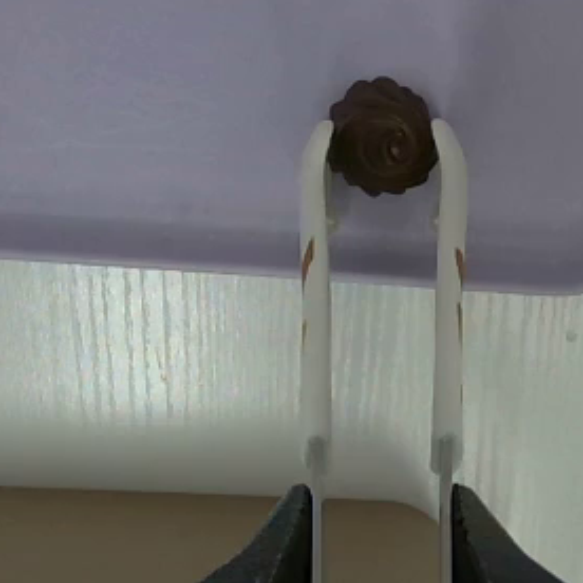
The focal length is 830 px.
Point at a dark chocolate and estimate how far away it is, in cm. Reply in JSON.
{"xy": [383, 127], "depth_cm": 20.1}
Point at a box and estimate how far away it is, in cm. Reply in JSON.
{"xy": [36, 535], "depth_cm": 23.3}
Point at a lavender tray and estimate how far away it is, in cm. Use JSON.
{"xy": [36, 47], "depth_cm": 20.6}
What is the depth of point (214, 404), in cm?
24.7
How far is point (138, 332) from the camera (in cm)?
23.8
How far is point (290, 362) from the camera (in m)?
0.243
